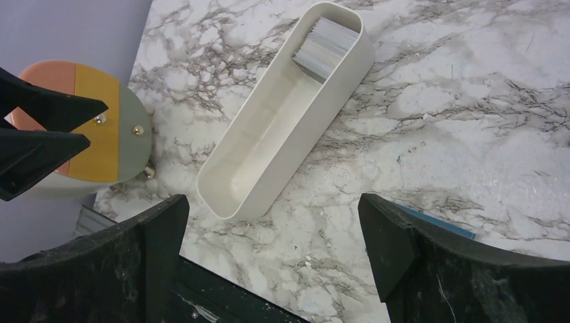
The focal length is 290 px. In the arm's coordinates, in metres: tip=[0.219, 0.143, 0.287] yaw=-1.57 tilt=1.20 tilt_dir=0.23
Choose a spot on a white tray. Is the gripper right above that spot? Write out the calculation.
White tray: pixel (292, 107)
Spot straight below the gripper: (387, 222)
Error right in the image ~ -0.134 m
Error up in the image ~ 0.193 m
Image right, in the arm's axes = (cos(yaw), sin(yaw)) = (cos(-1.57), sin(-1.57)) = (0.001, -1.000)
Image up, in the arm's axes = (-sin(yaw), cos(yaw)) = (1.000, 0.001)
Move = error right * image right + error up * image up = -0.134 * (0.001, -1.000) + 0.193 * (1.000, 0.001) = (0.193, 0.134) m
Target = tip + move = (0.219, 0.143) + (0.193, 0.134) = (0.412, 0.277) m
Distance to move = sqrt(0.193**2 + 0.134**2) = 0.235 m
Lined up (within 0.02 m)? 0.235 >= 0.02, so no
